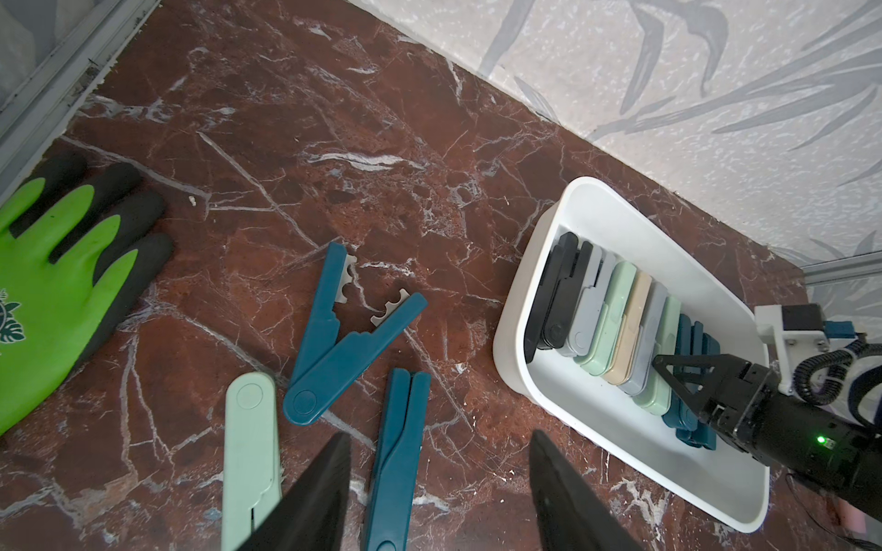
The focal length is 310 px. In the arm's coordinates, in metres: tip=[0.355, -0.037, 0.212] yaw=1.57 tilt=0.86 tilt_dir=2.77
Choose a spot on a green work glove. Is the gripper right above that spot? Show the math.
Green work glove: pixel (78, 265)
Where the gripper would land: (353, 405)
Gap right in the picture: about -0.192 m
Gap up in the picture: about 0.091 m
Picture right, in the arm's axes = (cos(yaw), sin(yaw)) = (cos(1.57), sin(1.57)) = (0.001, 1.000)
Picture up, in the arm's axes = (-sin(yaw), cos(yaw)) = (-1.000, 0.001)
Move = gap right * picture right + gap up * picture up = -0.192 * (0.001, 1.000) + 0.091 * (-1.000, 0.001) = (-0.091, -0.192) m
Goal = tip + move = (0.355, -0.037) + (-0.091, -0.192) = (0.264, -0.229) m
Distance to move = sqrt((-0.091)^2 + (-0.192)^2) = 0.212 m
Lined up (within 0.02 m)? 0.212 >= 0.02, so no
